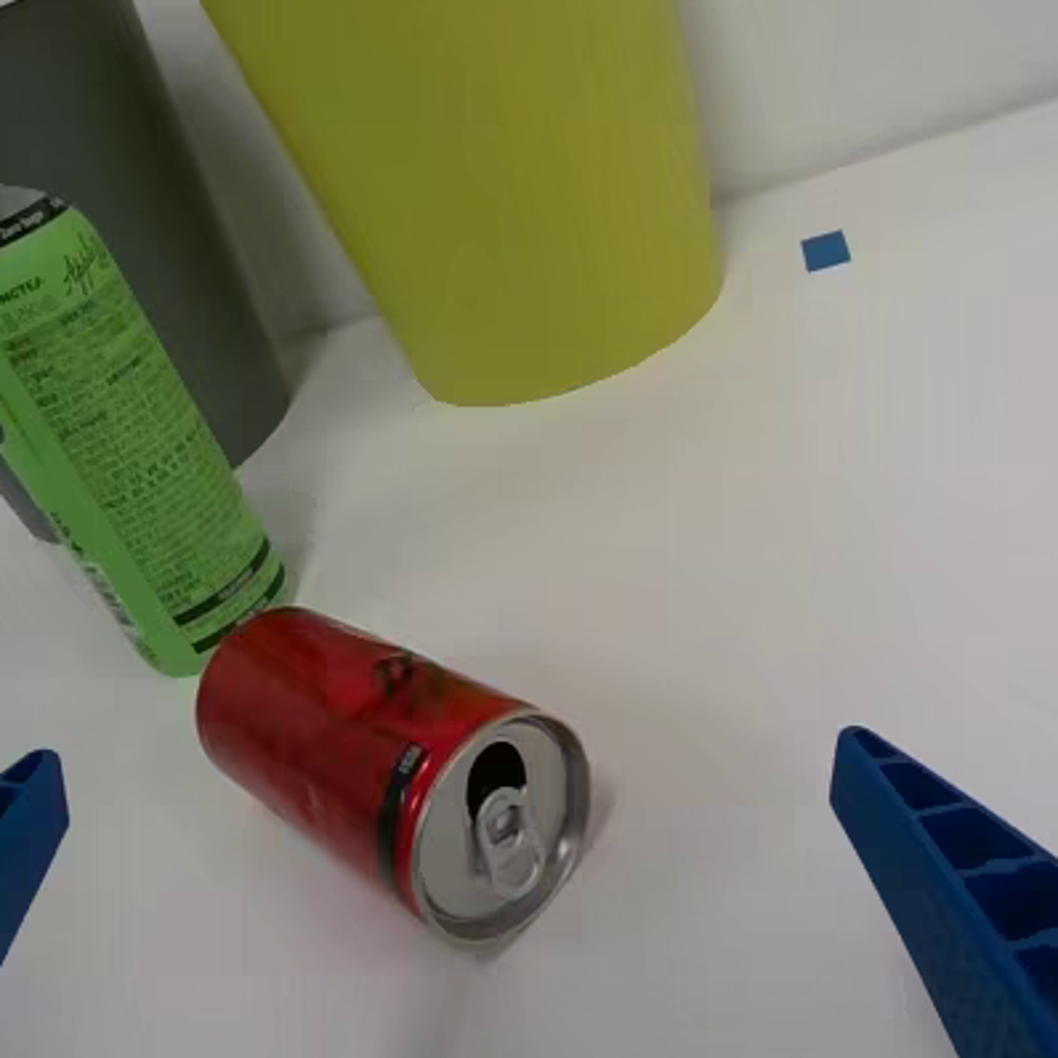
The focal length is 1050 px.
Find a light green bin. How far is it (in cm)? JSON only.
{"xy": [485, 65], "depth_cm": 38.1}
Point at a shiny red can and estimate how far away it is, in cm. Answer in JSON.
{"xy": [384, 769], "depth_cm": 22.5}
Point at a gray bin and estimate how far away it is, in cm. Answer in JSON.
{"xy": [168, 200], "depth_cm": 48.5}
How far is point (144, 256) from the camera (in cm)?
47.4
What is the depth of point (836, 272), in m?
0.456
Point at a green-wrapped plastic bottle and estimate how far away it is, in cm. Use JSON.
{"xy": [75, 392], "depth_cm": 32.6}
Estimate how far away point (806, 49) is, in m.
0.531
